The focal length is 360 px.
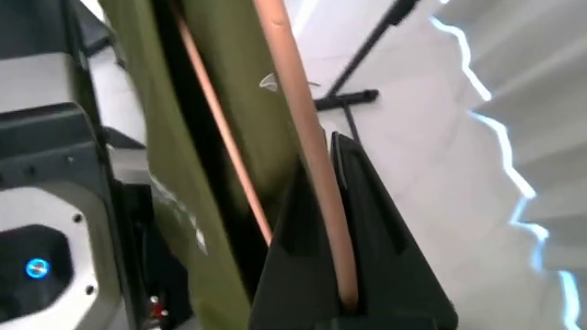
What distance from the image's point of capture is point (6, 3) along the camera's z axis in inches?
12.77

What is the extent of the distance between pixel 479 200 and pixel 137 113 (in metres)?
1.151

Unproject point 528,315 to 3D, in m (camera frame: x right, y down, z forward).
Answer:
(0.782, 0.499, 1.170)

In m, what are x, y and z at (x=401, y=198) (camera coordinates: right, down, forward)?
(0.355, 0.111, 1.165)

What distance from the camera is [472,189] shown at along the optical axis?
4.070ft

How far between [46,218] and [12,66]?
0.452ft

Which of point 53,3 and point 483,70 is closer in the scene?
point 53,3

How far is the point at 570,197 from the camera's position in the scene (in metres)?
1.107

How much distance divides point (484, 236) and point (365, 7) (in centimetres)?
93.2

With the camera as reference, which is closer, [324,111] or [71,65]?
[71,65]

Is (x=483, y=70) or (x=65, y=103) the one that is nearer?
(x=65, y=103)

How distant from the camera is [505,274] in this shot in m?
1.187

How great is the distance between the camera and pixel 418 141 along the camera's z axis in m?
1.239

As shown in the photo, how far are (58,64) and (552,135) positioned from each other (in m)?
1.333

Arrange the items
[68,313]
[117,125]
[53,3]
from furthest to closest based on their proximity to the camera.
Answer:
[117,125]
[53,3]
[68,313]

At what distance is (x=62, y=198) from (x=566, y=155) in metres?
1.320

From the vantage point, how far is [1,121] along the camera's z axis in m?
0.306

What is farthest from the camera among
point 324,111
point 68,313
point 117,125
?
point 324,111

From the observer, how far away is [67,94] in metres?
0.313

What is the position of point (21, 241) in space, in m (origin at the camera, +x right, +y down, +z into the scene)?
(-0.227, 0.064, 0.299)

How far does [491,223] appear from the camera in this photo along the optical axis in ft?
4.014

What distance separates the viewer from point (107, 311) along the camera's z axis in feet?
0.992

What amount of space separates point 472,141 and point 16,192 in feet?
4.383
